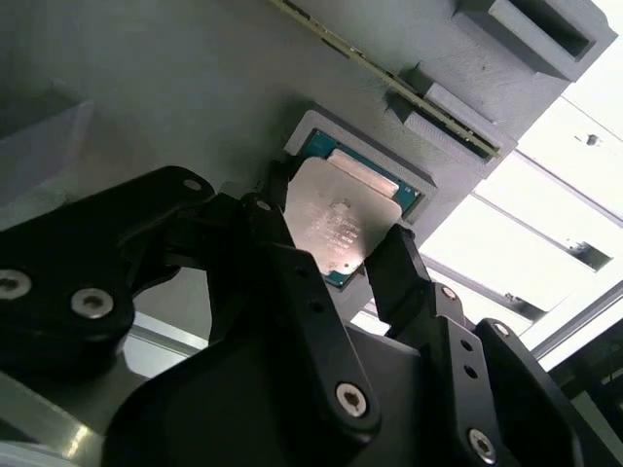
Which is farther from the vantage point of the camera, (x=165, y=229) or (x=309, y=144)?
(x=309, y=144)

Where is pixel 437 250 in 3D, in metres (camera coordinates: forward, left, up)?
(0.179, -0.059, -0.009)

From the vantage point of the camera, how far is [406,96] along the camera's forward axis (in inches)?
4.89

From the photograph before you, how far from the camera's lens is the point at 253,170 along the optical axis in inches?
6.00

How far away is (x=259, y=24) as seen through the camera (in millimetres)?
126

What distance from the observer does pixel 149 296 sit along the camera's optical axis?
7.38 inches

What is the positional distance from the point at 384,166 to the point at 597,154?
0.092m

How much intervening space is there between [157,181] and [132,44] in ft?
0.206

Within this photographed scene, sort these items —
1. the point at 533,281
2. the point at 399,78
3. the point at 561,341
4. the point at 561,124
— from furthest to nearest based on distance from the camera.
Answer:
the point at 561,341
the point at 533,281
the point at 561,124
the point at 399,78

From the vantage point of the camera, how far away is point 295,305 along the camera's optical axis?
75mm

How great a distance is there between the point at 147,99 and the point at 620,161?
189 mm

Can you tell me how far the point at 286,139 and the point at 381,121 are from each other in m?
0.036

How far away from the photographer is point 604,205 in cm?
16.8

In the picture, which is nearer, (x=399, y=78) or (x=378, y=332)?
(x=399, y=78)

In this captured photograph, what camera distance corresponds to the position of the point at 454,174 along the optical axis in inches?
5.94

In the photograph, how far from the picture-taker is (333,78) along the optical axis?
134mm

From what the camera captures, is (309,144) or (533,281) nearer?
(309,144)

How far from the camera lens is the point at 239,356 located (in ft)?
0.229

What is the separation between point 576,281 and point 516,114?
0.101m

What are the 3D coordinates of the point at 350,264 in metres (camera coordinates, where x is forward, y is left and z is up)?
(0.155, -0.016, -0.013)

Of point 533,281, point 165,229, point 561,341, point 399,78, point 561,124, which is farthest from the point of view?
point 561,341

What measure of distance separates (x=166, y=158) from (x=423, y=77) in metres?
0.099

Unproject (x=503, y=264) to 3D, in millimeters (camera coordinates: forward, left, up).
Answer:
(184, -93, -16)
